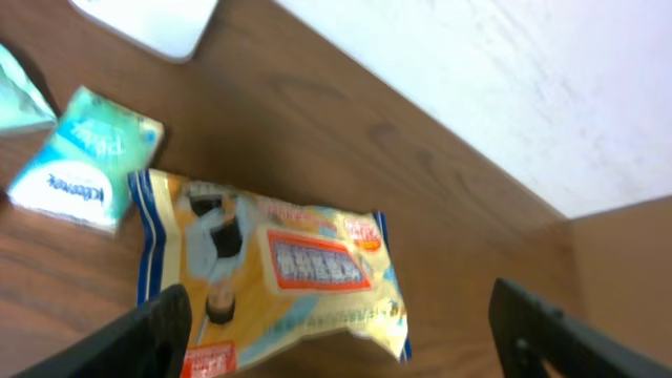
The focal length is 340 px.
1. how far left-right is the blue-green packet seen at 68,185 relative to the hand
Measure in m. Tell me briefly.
From here, 0.147 meters to the left.
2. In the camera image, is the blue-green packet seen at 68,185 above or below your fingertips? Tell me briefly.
The blue-green packet seen at 68,185 appears above the fingertips in the camera image.
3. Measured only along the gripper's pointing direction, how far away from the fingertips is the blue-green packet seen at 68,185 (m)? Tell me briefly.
Roughly 0.098 meters.
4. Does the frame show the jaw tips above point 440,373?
Yes.
